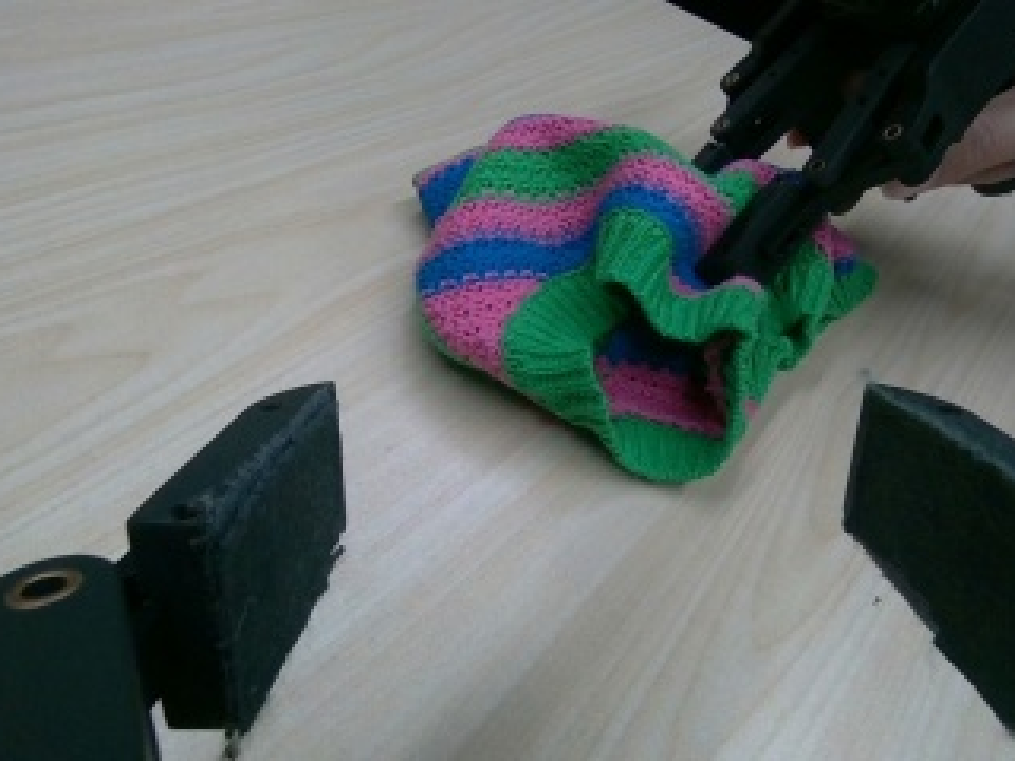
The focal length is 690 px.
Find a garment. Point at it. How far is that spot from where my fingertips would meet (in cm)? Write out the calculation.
Where the fingertips would meet: pixel (594, 426), depth ~ 11.4 cm
Garment: pixel (578, 286), depth ~ 19.4 cm
Ahead = object depth - fingertip depth = 19.4 - 11.4 = 8.0 cm
Right of the fingertips ~ 0.2 cm
Down from the fingertips ~ -3.4 cm
Distance = sqrt(ahead**2 + right**2 + down**2) = sqrt(8.0**2 + 0.2**2 + (-3.4)**2) = 8.7 cm
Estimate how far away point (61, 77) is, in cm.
26.6
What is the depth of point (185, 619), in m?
0.066
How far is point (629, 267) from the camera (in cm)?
18.8
